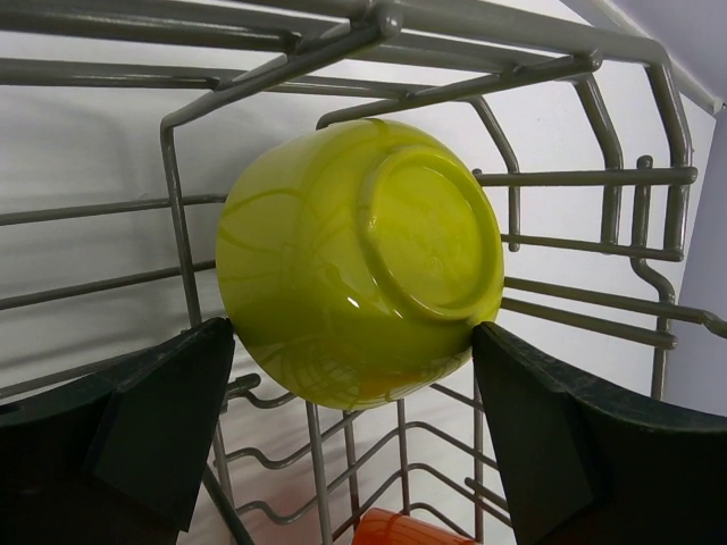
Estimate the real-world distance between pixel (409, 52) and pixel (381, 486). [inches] ~11.5 inches
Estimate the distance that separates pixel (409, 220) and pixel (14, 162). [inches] Estimated: 6.0 inches.
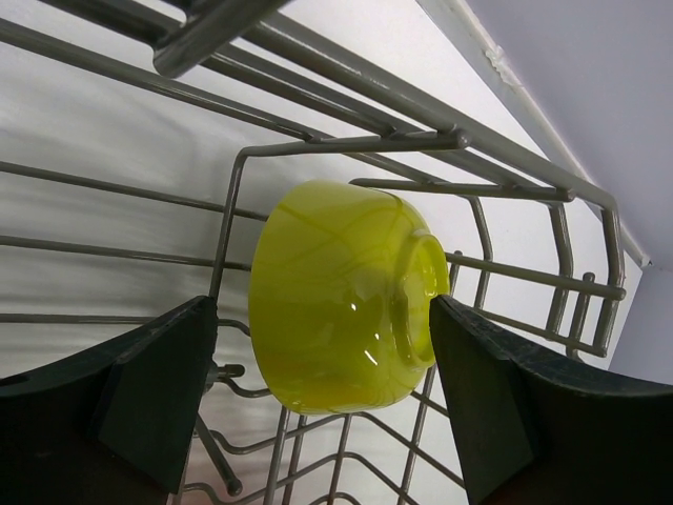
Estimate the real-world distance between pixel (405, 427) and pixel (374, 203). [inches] ~10.3 inches
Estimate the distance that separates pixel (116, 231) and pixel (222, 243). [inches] Estimated: 2.1 inches.
